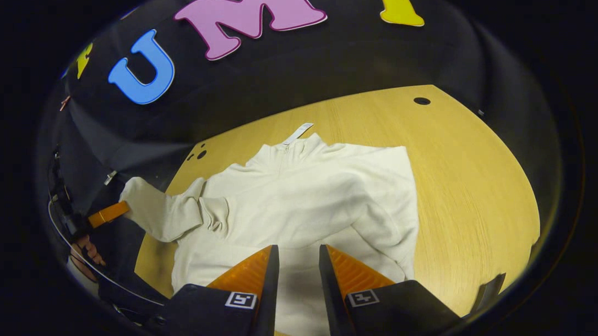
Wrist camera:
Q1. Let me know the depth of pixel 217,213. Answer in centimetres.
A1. approximately 34.9 cm

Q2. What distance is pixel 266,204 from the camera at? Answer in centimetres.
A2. approximately 35.1 cm

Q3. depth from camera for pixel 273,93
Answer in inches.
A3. approximately 22.8 in

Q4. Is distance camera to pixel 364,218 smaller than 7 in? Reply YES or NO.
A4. NO

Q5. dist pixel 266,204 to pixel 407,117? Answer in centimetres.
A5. approximately 45.3 cm

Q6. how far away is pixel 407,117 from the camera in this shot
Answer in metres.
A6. approximately 0.419 m

